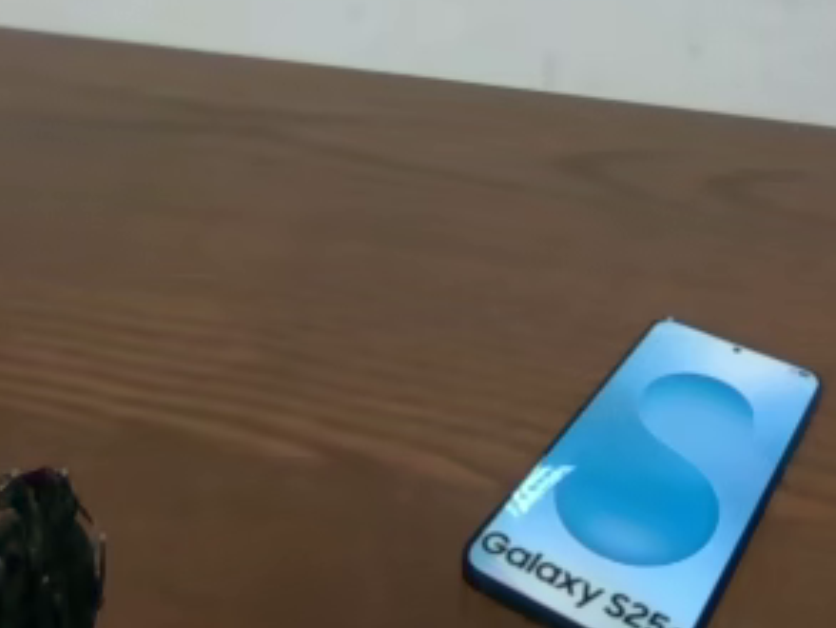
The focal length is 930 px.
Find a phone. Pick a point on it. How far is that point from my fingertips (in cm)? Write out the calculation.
Where the fingertips would meet: at (523, 569), depth ≈ 9.5 cm
Phone: at (603, 552), depth ≈ 29.1 cm
Ahead = object depth - fingertip depth = 29.1 - 9.5 = 19.6 cm
Right of the fingertips ≈ 2.3 cm
Down from the fingertips ≈ 6.4 cm
Straight-line distance = sqrt(ahead^2 + right^2 + down^2) = sqrt(19.6^2 + 2.3^2 + 6.4^2) = 20.7 cm
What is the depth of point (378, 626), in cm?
27.2
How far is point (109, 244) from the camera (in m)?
0.428
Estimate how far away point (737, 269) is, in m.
0.452
